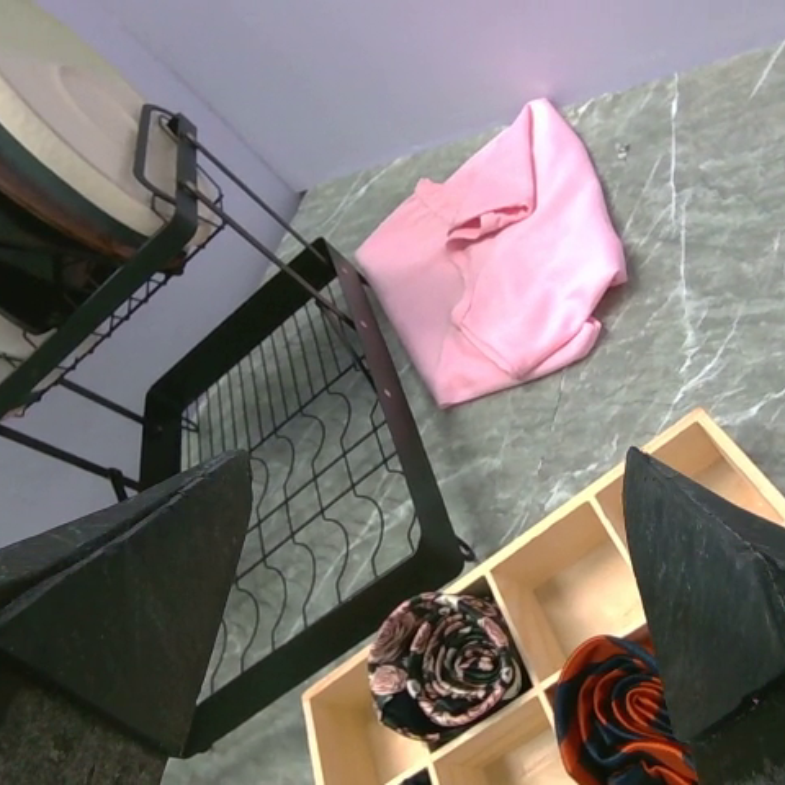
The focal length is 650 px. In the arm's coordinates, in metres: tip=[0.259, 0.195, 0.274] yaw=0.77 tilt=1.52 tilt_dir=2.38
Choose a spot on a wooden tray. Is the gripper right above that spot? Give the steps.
Wooden tray: pixel (550, 579)
Going straight down, the gripper lands at: (749, 679)
Gap right in the picture ≈ -0.103 m
Gap up in the picture ≈ 0.071 m
Picture right, in the arm's axes = (cos(yaw), sin(yaw)) = (cos(0.77), sin(0.77)) = (0.718, 0.696)
Picture up, in the arm's axes = (-sin(yaw), cos(yaw)) = (-0.696, 0.718)
Move = gap right · picture right + gap up · picture up = -0.103 · (0.718, 0.696) + 0.071 · (-0.696, 0.718) = (-0.123, -0.021) m
Target = tip + move = (0.259, 0.195) + (-0.123, -0.021) = (0.136, 0.174) m
Length of the move = √((-0.123)² + (-0.021)²) = 0.125 m
Lined up (within 0.02 m)? 0.125 ≥ 0.02, so no
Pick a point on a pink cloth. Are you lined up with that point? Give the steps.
Pink cloth: pixel (493, 269)
Going straight down, the gripper lands at: (749, 679)
Gap right in the picture ≈ -0.122 m
Gap up in the picture ≈ 0.341 m
Picture right, in the arm's axes = (cos(yaw), sin(yaw)) = (cos(0.77), sin(0.77)) = (0.718, 0.696)
Picture up, in the arm's axes = (-sin(yaw), cos(yaw)) = (-0.696, 0.718)
Move = gap right · picture right + gap up · picture up = -0.122 · (0.718, 0.696) + 0.341 · (-0.696, 0.718) = (-0.325, 0.160) m
Target = tip + move = (0.259, 0.195) + (-0.325, 0.160) = (-0.066, 0.355) m
Length of the move = √((-0.325)² + 0.160²) = 0.362 m
Lined up (within 0.02 m)? 0.362 ≥ 0.02, so no
